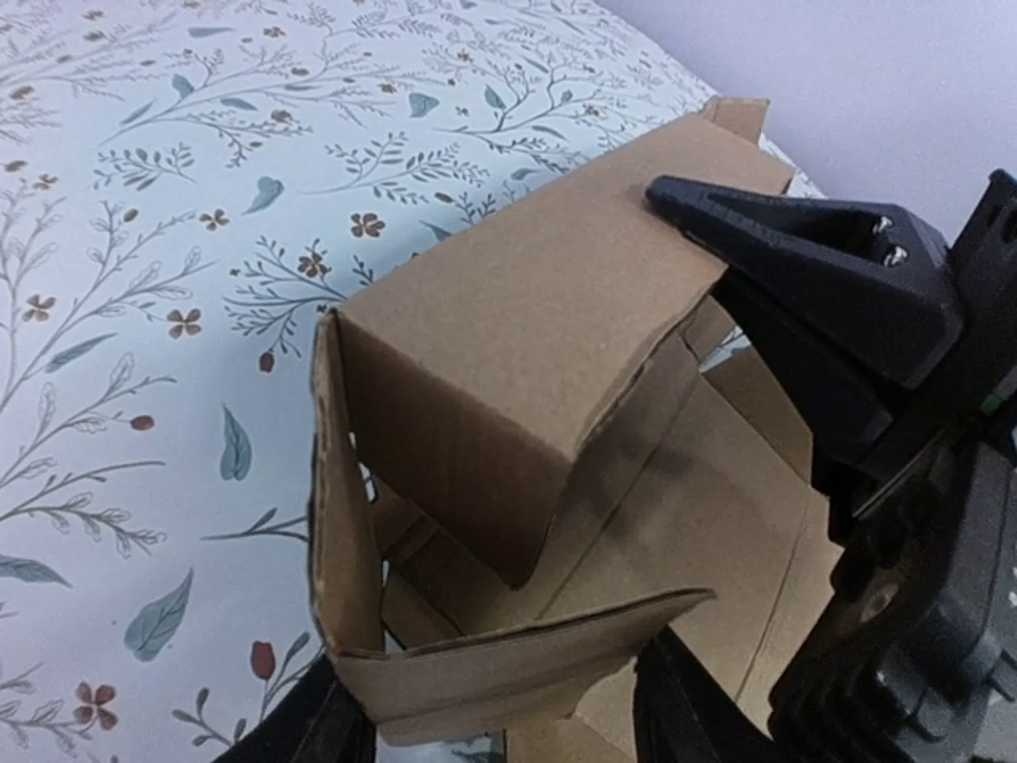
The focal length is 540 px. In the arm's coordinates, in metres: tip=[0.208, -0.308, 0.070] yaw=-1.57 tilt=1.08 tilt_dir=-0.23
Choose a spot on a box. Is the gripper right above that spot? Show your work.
Box: at (510, 377)
Where the gripper would land: (505, 653)
Offset right in the picture ≈ -0.013 m
Offset up in the picture ≈ 0.039 m
Picture right, in the arm's axes = (cos(yaw), sin(yaw)) = (cos(-1.57), sin(-1.57)) = (0.001, -1.000)
Picture up, in the arm's axes = (-sin(yaw), cos(yaw)) = (1.000, 0.001)
Move = offset right · picture right + offset up · picture up = -0.013 · (0.001, -1.000) + 0.039 · (1.000, 0.001) = (0.039, 0.013) m
Goal = tip + move = (0.208, -0.308) + (0.039, 0.013) = (0.247, -0.295) m
Distance to move = √(0.039² + 0.013²) = 0.041 m
Lined up (within 0.02 m)? 0.041 ≥ 0.02, so no
